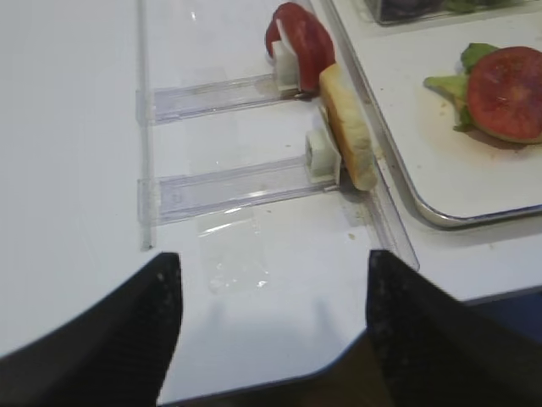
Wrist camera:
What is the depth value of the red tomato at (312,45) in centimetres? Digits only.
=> 33.7
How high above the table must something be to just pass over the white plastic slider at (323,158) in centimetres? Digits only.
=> 5.1
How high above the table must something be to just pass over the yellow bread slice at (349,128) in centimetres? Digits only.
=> 8.9
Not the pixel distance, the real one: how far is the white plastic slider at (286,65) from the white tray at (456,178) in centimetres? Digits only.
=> 16.4
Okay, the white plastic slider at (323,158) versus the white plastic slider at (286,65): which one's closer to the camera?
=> white plastic slider at (323,158)
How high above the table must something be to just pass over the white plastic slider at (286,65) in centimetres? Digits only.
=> 5.5
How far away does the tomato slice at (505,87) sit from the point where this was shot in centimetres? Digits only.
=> 32.4
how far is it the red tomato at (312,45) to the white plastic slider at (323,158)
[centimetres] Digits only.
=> 10.2
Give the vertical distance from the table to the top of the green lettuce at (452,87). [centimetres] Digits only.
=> 3.0
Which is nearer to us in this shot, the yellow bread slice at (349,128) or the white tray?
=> yellow bread slice
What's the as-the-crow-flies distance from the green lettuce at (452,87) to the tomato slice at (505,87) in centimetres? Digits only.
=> 4.3
